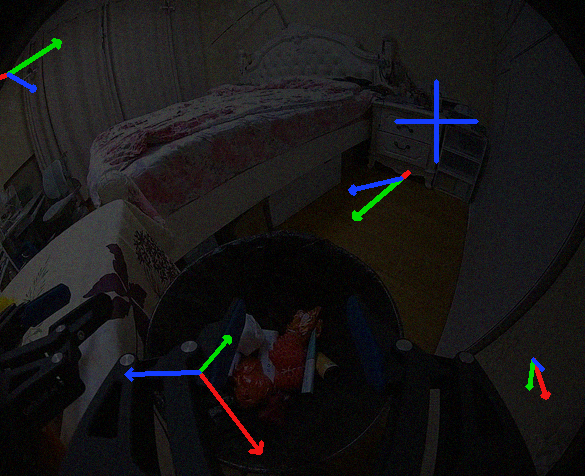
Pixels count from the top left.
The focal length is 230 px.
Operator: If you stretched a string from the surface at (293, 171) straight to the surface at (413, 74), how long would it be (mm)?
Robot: 1442
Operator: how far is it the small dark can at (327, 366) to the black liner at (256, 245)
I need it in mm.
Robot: 174
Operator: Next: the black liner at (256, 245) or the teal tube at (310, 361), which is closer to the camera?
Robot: teal tube
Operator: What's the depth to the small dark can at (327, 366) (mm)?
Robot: 229
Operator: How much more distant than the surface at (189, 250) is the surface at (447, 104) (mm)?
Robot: 375
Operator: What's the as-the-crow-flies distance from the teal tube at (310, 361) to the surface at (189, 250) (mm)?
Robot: 662
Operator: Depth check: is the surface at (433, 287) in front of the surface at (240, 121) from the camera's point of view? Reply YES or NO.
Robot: NO
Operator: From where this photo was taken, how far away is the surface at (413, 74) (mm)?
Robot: 1229
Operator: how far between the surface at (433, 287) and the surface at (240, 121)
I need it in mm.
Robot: 1022
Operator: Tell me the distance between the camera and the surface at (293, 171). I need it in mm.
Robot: 1020
